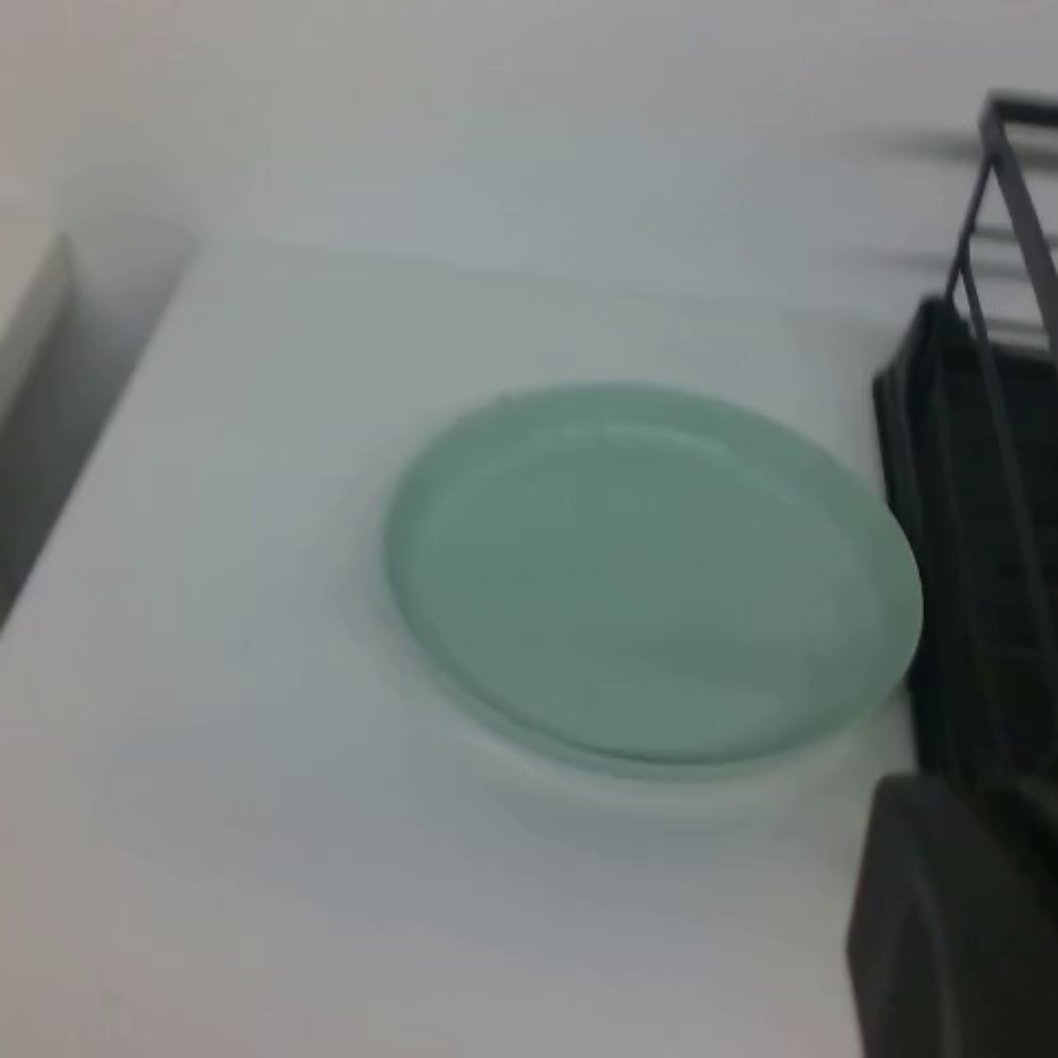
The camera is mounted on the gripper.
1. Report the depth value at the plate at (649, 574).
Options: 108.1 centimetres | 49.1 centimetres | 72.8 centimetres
49.1 centimetres
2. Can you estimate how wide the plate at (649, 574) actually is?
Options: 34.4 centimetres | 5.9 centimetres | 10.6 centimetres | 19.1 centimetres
19.1 centimetres
